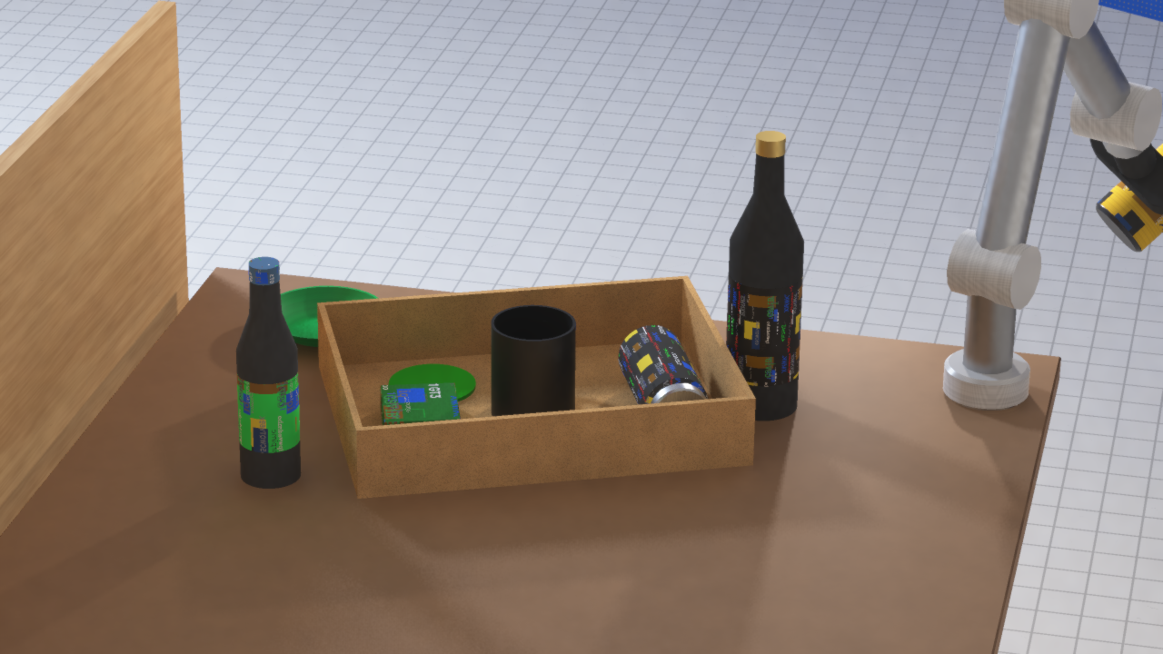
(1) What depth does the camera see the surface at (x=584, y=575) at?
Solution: 3.14m
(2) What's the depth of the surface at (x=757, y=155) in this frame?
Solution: 3.34m
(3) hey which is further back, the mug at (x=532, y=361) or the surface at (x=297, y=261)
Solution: the surface at (x=297, y=261)
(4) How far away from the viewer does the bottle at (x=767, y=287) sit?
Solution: 3.37m
